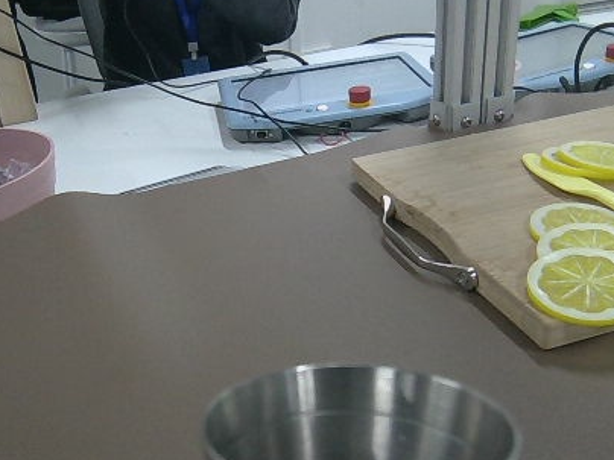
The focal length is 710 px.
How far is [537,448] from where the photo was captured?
0.967ft

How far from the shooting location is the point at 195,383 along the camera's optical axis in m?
0.35

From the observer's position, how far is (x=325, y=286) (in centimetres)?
41.9

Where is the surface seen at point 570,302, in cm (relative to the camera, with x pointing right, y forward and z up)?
(12.9, 34.8, -3.6)

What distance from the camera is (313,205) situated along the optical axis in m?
0.52

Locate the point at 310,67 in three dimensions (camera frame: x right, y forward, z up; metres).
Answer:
(0.005, 1.095, 0.247)

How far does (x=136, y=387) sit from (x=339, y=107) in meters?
0.64

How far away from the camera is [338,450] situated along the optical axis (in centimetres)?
19.4

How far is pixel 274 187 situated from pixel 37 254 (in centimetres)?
18.0

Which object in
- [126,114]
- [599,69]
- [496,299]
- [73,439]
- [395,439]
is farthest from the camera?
[126,114]

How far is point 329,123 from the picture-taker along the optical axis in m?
0.91

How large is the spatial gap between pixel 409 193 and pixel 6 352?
27.1cm

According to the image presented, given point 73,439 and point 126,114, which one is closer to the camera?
point 73,439

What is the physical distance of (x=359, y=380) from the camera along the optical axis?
0.20 metres

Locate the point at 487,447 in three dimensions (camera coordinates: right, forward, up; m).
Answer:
(0.051, 0.197, -0.061)

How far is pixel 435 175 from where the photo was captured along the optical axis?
50.3 centimetres

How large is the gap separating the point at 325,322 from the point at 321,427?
0.19 meters

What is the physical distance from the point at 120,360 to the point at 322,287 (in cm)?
12.4

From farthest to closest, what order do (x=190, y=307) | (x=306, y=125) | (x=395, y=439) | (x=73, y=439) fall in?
(x=306, y=125) > (x=190, y=307) > (x=73, y=439) > (x=395, y=439)

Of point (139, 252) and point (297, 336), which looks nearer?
point (297, 336)

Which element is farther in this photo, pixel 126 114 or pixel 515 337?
pixel 126 114

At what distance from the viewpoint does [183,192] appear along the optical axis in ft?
1.81

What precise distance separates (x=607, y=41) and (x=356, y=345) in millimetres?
925
